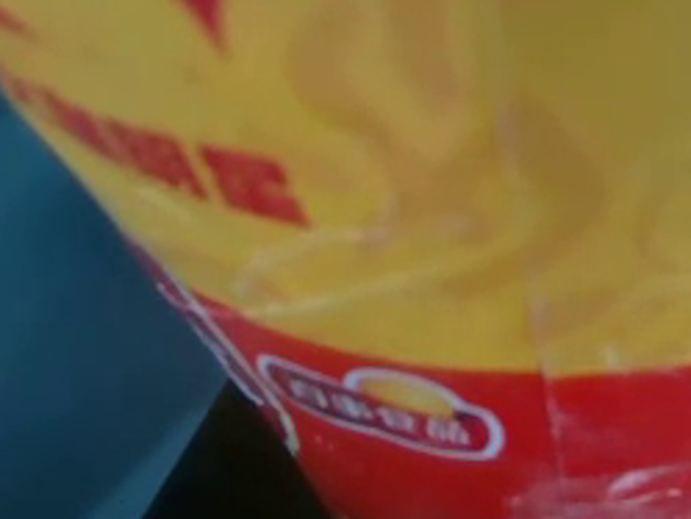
[request] I'm trying to figure out if the surface at (51, 392) or the surface at (564, 398) is closer to the camera. Which?
[reply] surface at (564, 398)
[request] What distance separates the surface at (359, 473) from the camera, in inches?
[reply] 2.7
[request] Find the depth of the surface at (148, 473). Answer in inches.
[reply] 11.5
[request] Please report the distance between the lens and the surface at (373, 226). Answer in inches.
[reply] 1.7
